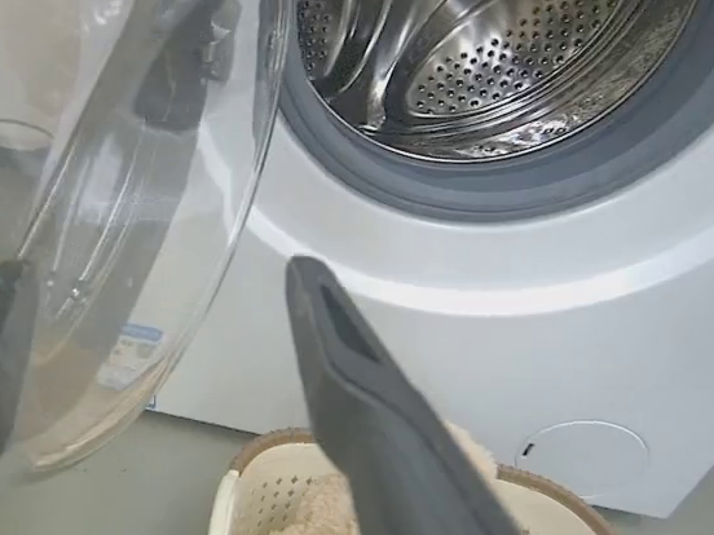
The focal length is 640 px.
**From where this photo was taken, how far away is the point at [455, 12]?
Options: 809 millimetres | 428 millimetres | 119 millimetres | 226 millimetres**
809 millimetres

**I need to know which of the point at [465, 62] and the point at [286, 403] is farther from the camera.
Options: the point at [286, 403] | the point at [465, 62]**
the point at [465, 62]

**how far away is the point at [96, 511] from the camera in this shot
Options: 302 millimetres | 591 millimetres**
591 millimetres

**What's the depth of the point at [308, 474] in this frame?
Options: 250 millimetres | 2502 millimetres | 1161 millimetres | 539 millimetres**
539 millimetres

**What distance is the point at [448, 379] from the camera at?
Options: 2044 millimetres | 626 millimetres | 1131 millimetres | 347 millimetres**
626 millimetres

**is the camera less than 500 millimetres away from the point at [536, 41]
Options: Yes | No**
No

